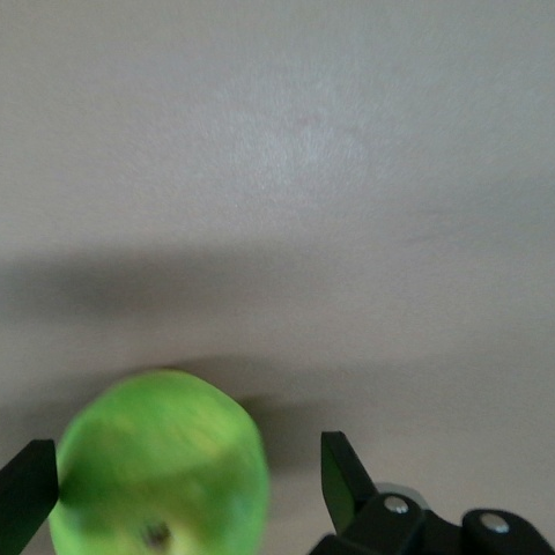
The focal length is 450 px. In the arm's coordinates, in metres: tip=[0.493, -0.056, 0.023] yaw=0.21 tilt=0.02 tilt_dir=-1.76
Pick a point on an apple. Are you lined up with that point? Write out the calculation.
Apple: at (163, 467)
Where the gripper would land: (189, 442)
Gap right in the image ≈ -0.006 m
Gap up in the image ≈ 0.006 m, ignoring height (the point only appears below the landing spot because of the viewpoint)
Image right, in the arm's axes = (cos(yaw), sin(yaw)) = (cos(0.21), sin(0.21)) = (0.978, 0.208)
Image up, in the arm's axes = (-sin(yaw), cos(yaw)) = (-0.208, 0.978)
Move = gap right × image right + gap up × image up = -0.006 × (0.978, 0.208) + 0.006 × (-0.208, 0.978) = (-0.007, 0.005) m
New position = tip + move = (0.493, -0.056) + (-0.007, 0.005) = (0.486, -0.051) m
Distance to move = √((-0.007)² + 0.005²) = 0.009 m
Lined up (within 0.02 m)? 0.009 < 0.02, so yes
